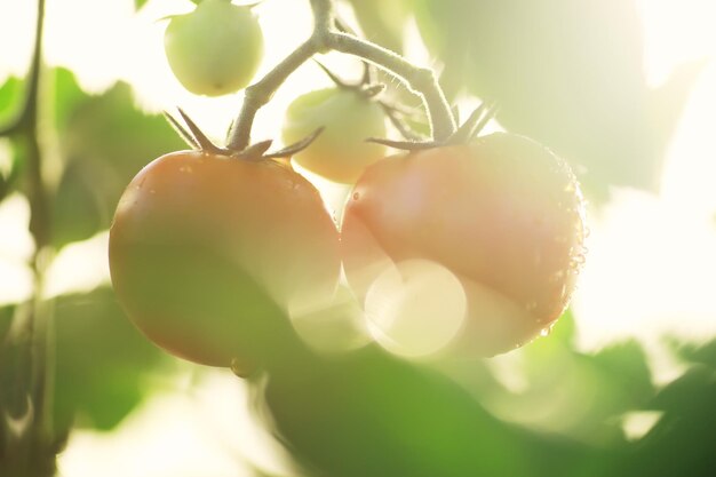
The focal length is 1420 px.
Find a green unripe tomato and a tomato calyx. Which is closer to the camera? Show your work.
Green unripe tomato: pixel (336, 133), depth ≈ 44.7 cm
Tomato calyx: pixel (243, 154), depth ≈ 39.8 cm
Comparison: 39.8 < 44.7
Closer to the camera: tomato calyx
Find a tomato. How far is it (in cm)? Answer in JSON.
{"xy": [476, 231], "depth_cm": 37.4}
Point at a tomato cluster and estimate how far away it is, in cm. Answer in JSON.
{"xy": [292, 254], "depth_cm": 38.6}
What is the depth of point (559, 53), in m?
0.300
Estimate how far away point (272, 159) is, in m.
0.402
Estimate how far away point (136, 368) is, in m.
0.509
